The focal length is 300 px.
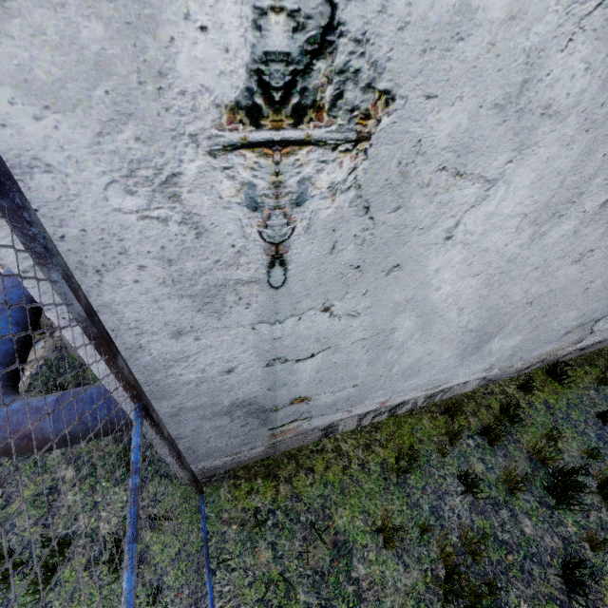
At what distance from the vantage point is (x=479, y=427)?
4566 millimetres

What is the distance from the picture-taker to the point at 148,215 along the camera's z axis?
1357 millimetres

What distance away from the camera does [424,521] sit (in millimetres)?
3705

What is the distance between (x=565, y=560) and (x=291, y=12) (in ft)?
18.0

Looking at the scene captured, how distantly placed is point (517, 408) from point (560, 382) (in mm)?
1526

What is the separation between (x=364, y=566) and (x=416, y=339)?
261 cm

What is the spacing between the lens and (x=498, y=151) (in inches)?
68.3

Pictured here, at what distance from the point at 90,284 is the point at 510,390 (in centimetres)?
591

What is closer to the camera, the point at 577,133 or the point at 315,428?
the point at 577,133

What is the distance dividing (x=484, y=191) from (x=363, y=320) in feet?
4.00

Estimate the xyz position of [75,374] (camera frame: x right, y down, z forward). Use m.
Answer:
(-3.57, 1.11, 4.75)

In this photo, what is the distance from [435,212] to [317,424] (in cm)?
292

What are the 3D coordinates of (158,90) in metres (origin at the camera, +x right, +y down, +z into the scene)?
(-0.51, -0.75, 1.07)

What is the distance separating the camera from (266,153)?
1.33 m

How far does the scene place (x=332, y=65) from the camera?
1181mm

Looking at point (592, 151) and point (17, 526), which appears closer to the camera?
point (592, 151)

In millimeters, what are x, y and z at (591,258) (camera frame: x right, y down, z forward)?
(2893, -454, 3061)

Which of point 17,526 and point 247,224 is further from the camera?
point 17,526

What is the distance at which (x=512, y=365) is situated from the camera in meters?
4.77

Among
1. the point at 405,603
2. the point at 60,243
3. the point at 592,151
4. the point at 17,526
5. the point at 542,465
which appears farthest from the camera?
the point at 542,465

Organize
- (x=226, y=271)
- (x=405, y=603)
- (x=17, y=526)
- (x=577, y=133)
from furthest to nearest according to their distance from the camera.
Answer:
1. (x=17, y=526)
2. (x=405, y=603)
3. (x=577, y=133)
4. (x=226, y=271)

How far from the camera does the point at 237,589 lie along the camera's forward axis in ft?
10.4

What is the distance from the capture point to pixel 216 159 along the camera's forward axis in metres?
1.28
